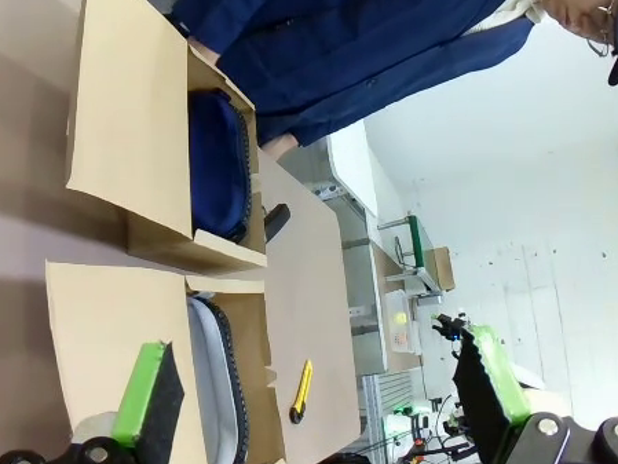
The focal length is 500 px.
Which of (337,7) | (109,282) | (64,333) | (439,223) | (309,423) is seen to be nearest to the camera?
(64,333)

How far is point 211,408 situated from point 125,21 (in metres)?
0.392

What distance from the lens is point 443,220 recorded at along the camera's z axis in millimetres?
3703

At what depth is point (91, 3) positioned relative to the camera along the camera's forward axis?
1.203 feet

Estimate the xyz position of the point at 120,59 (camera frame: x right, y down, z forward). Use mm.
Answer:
(-168, -153, 406)

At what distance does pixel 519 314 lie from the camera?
3324mm

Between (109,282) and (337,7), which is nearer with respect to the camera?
(109,282)

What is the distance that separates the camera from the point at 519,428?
10.1cm

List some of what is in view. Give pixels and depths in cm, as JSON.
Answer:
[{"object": "boxes", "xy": [131, 135], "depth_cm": 40.8}]

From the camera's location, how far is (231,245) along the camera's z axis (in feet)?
1.841

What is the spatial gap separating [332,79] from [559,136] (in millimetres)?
3133

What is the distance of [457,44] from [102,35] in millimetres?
610

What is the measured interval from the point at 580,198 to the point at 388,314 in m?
2.141

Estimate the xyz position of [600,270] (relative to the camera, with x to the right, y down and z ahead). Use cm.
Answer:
(210.8, 28.8, 318.3)

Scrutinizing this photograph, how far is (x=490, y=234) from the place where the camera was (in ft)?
11.624

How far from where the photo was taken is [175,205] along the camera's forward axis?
466mm

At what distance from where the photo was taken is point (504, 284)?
341.5cm

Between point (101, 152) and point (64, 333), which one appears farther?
point (101, 152)
